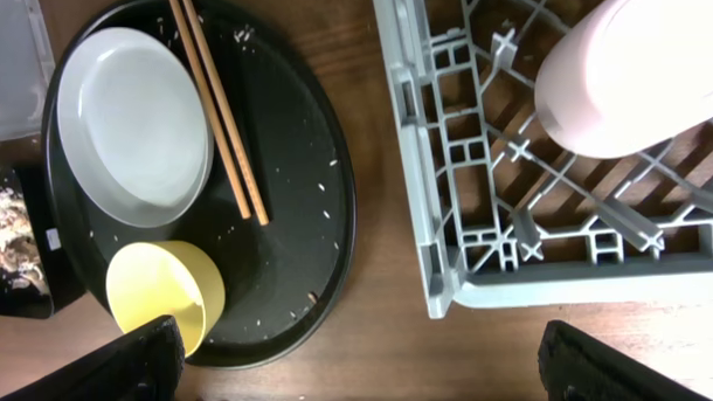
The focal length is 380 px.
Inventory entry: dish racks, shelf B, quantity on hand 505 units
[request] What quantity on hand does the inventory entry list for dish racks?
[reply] 505 units
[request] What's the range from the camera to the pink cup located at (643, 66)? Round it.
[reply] 14 centimetres
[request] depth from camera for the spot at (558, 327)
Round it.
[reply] 9 centimetres
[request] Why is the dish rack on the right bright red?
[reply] The rack isn't red; it is a pale grey.
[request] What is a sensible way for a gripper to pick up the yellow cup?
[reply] Gently, by its rim or sides
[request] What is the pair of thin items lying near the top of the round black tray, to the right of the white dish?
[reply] It is a pair of wooden chopsticks.
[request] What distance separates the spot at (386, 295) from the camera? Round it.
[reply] 34 centimetres
